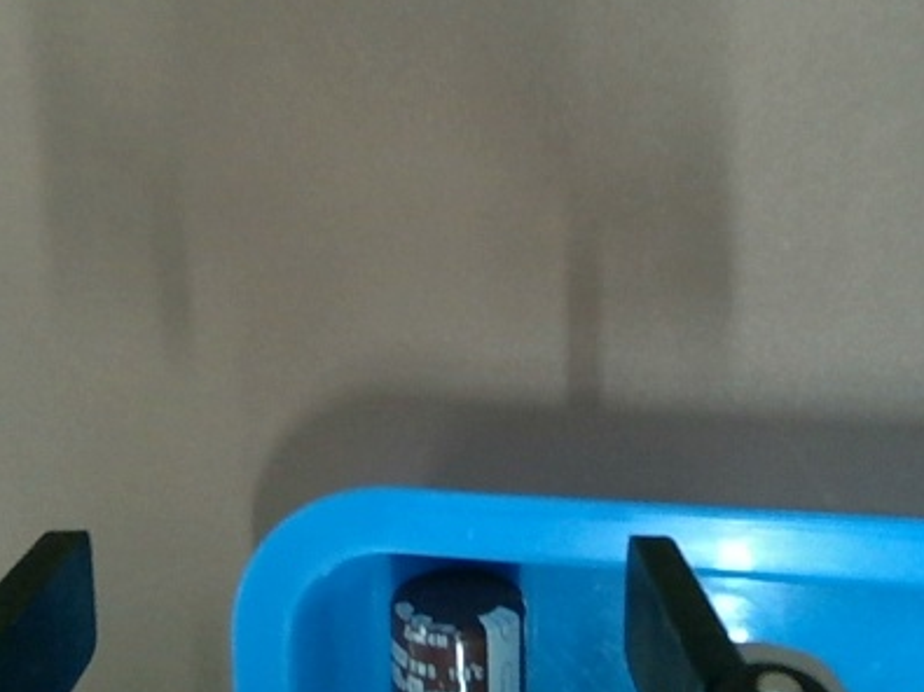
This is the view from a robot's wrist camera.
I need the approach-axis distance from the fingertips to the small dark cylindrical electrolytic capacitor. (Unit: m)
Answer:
0.021 m
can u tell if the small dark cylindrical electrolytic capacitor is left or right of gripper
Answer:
right
